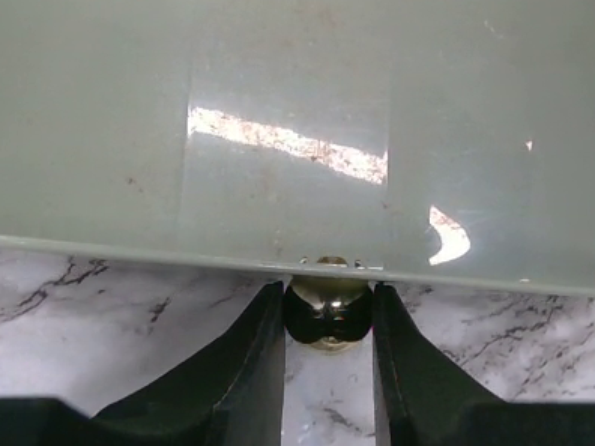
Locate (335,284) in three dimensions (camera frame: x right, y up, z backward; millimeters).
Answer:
(9, -14, -137)

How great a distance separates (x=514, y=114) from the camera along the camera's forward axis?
0.20 m

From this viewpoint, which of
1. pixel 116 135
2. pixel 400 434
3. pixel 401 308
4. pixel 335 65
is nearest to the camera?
pixel 400 434

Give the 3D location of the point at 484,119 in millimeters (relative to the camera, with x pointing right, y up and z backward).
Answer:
(65, 36, -200)

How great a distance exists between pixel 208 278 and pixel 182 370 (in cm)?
8.5

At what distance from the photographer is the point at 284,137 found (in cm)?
18.7

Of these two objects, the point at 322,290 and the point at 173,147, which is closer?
the point at 322,290

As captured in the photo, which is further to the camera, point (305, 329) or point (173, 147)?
point (173, 147)

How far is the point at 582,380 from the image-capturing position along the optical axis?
0.22 meters

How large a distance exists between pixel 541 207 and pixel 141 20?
0.464 feet

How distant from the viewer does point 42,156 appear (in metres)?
0.17

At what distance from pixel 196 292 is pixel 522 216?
4.33 inches

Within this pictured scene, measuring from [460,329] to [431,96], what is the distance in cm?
8.3

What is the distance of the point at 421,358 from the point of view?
0.10m

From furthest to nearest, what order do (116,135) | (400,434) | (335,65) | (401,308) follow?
(335,65) → (116,135) → (401,308) → (400,434)

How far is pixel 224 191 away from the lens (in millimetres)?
179

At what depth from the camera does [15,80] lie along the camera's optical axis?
6.63 inches

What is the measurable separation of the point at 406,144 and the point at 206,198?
0.07m

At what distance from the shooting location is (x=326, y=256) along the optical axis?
0.602ft

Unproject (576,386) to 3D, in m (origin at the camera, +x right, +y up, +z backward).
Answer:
(0.108, -0.064, -0.218)

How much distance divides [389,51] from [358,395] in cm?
11.6

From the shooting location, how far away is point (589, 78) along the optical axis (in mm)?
185

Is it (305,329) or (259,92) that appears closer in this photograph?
(305,329)
